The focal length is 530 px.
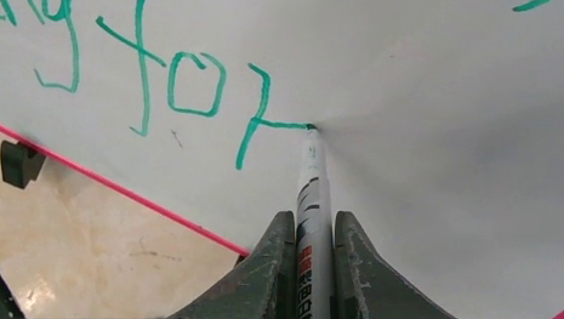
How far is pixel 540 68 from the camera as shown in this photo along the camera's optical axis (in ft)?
0.443

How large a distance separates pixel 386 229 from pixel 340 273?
11.7 cm

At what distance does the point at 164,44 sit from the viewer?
20.1cm

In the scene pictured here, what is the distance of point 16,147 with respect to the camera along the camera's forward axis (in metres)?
0.302

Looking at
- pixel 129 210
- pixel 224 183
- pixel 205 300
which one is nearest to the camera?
pixel 205 300

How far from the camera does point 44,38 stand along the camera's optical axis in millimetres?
234

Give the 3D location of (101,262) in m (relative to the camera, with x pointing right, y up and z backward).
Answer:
(-0.109, -0.063, -0.335)

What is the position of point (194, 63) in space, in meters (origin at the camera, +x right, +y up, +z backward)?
(-0.032, 0.036, -0.200)

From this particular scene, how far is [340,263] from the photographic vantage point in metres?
0.101

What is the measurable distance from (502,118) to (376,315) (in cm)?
9.8

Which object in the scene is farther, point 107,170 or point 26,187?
point 26,187

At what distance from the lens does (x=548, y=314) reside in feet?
0.647

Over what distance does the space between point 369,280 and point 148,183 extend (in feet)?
0.673

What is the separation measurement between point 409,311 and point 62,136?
0.249 meters

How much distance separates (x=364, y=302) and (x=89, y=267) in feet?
0.955

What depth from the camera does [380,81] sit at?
164mm

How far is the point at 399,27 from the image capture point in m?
0.148

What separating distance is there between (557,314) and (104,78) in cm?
21.0

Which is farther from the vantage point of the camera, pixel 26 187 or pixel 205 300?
pixel 26 187

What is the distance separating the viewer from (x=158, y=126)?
239 millimetres

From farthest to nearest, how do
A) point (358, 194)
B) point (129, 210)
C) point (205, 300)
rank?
point (129, 210)
point (358, 194)
point (205, 300)

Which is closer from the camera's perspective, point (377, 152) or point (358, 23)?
point (358, 23)

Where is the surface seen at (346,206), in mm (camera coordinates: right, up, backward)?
(27, -19, -213)
